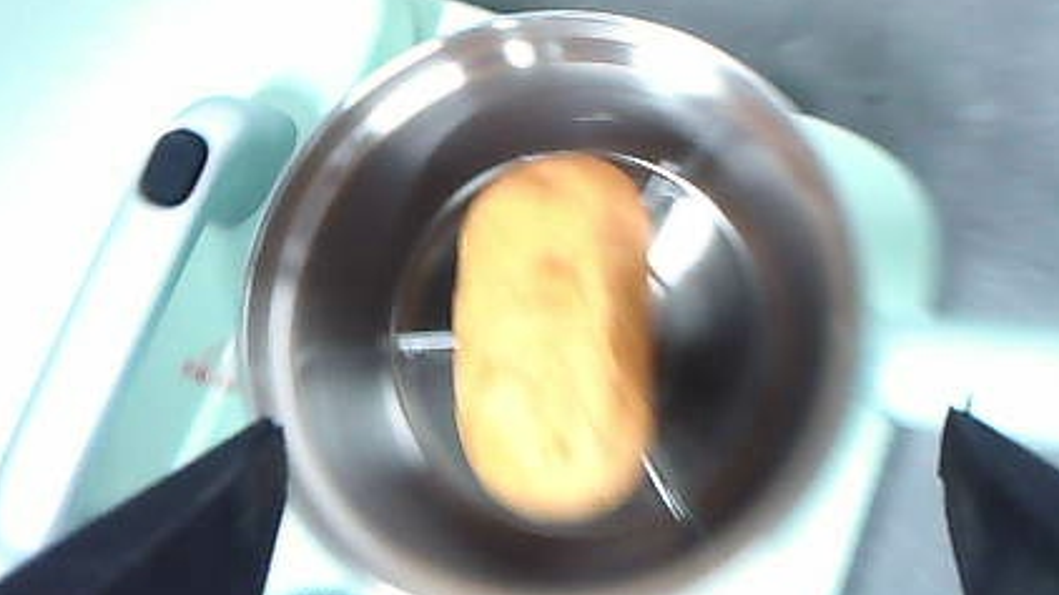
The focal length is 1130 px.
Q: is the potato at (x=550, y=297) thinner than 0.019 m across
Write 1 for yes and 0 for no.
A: 0
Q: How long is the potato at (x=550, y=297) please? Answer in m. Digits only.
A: 0.090
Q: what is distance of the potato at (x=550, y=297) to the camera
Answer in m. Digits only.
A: 0.272
